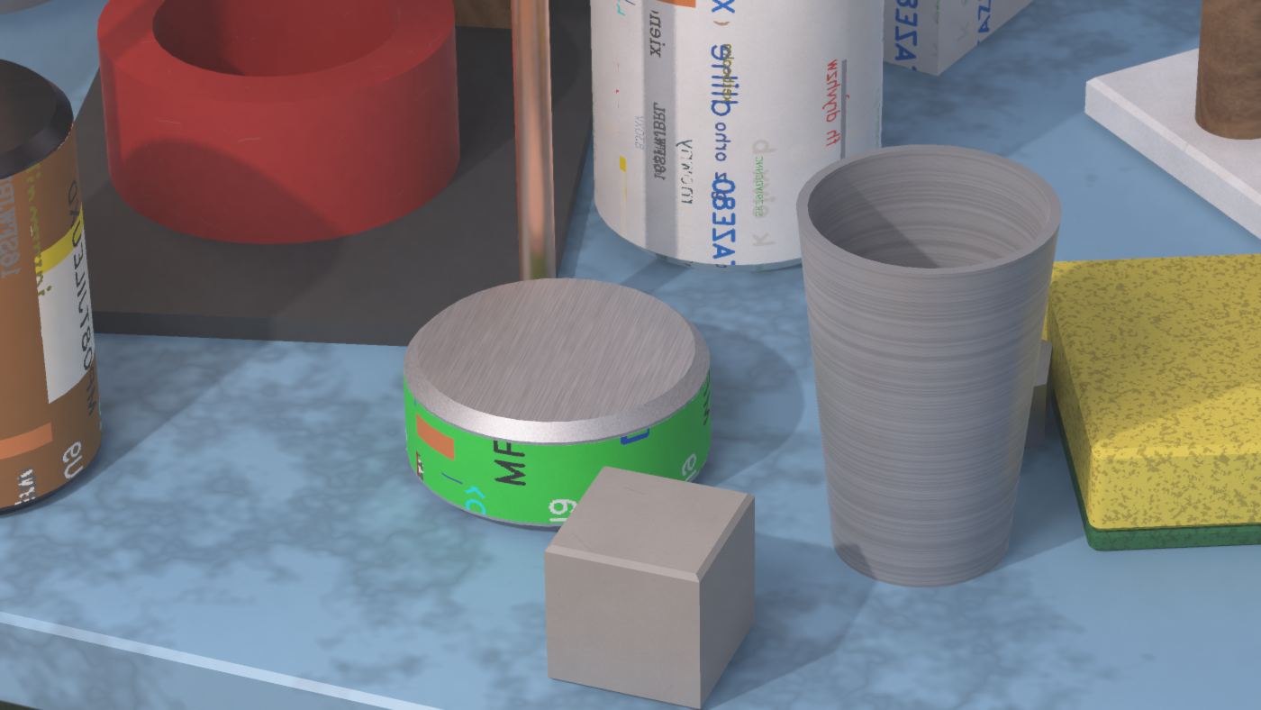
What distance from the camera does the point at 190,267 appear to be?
128.8 centimetres

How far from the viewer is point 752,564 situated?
1.125 metres

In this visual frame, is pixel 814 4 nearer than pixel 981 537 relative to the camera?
No

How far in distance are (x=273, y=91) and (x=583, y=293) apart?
0.418ft

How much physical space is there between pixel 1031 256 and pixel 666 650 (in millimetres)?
137

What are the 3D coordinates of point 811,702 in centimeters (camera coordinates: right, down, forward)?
(4.7, 8.9, 110.8)

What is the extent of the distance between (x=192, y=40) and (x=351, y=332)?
0.462 ft

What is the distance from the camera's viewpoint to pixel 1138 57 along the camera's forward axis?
1412 mm

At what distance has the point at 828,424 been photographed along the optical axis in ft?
3.737

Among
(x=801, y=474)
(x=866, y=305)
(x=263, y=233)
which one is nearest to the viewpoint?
(x=866, y=305)

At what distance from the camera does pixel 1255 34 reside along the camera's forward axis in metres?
1.313

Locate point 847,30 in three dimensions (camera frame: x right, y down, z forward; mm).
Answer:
(63, -95, 1262)

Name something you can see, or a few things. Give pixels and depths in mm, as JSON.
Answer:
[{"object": "cup", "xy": [925, 350], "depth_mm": 1104}, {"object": "cube", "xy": [650, 587], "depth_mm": 1089}]

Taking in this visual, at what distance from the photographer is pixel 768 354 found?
1.255 meters

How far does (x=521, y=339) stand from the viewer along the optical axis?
47.10 inches

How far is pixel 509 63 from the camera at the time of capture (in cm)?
139.8

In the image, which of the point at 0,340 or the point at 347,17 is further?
the point at 347,17

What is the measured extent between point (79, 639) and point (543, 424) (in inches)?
5.35
